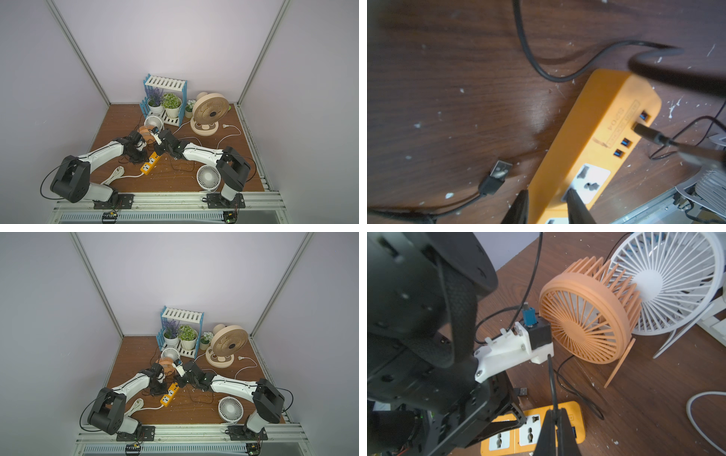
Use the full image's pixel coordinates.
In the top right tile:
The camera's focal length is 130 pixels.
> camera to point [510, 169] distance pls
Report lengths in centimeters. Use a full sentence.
Point [510, 169] sits 10.2 cm from the camera.
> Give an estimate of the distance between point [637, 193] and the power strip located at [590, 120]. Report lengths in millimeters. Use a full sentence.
The 3D distance between point [637, 193] and the power strip located at [590, 120] comes to 217 mm.
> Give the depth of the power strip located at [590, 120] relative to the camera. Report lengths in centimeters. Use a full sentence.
The power strip located at [590, 120] sits 8.9 cm from the camera.
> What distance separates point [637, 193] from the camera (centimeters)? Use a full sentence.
Seen from the camera, point [637, 193] lies at a depth of 21.8 cm.
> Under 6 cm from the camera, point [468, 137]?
No.
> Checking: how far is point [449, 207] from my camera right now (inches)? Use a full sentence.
Point [449, 207] has a depth from the camera of 3.7 in.
